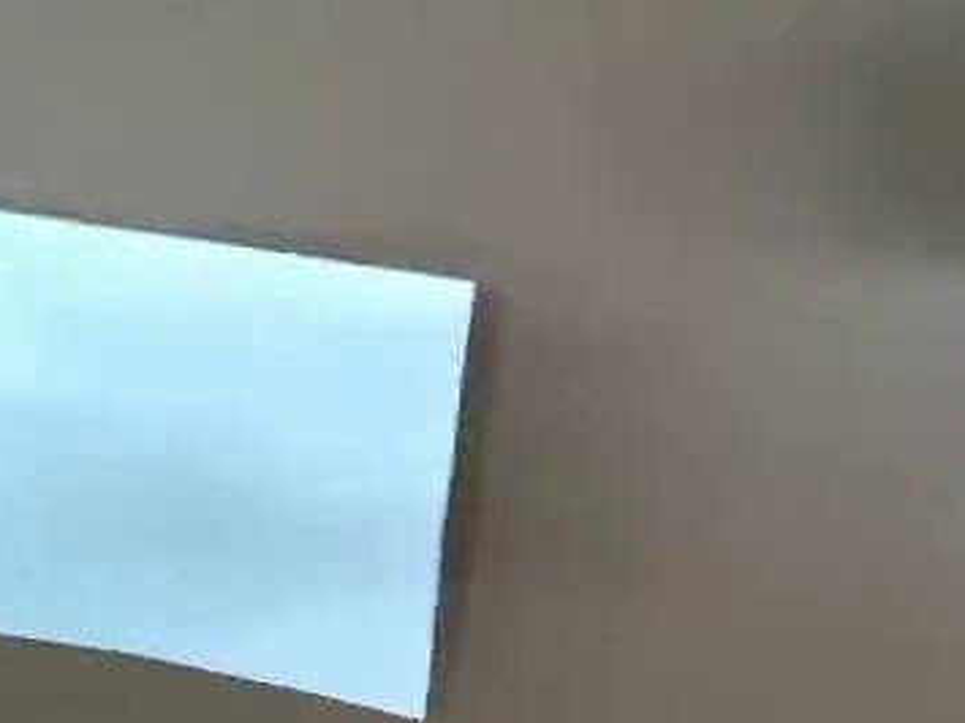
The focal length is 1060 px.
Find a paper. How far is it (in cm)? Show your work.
Location: (161, 447)
Opposite edges: (124, 649), (184, 241)
Apparent size = √((184 - 124)² + (649 - 241)²) = 412 px
Actual size ≈ 20.3 cm
Distance from the camera = focal length × actual size / apparent size = 1060 × 20.3 / 412 = 52.2 cm
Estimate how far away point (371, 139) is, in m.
0.467
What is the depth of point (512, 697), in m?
0.508
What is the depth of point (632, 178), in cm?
45.9
